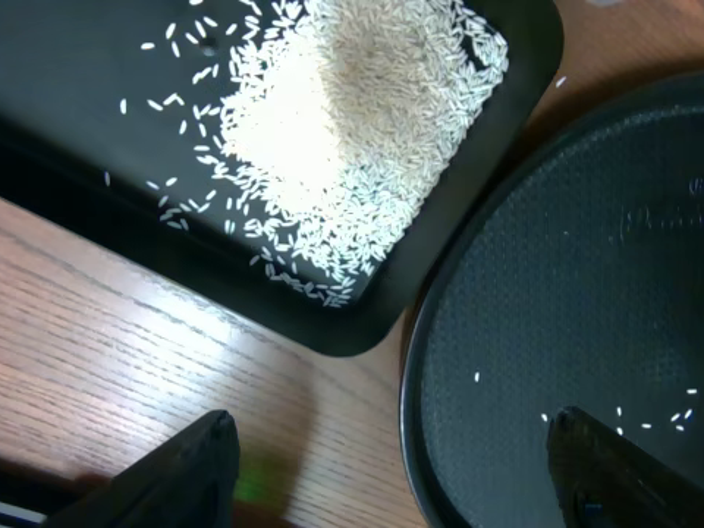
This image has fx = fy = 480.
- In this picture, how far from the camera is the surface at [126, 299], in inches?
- 10.0 inches.
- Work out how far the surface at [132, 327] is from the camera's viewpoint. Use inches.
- 10.2 inches.
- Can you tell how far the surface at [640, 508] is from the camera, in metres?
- 0.059 metres.
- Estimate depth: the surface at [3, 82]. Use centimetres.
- 22.2 centimetres.
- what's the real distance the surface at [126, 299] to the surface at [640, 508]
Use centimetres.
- 24.8 centimetres.
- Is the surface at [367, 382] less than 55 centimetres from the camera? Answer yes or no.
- Yes.
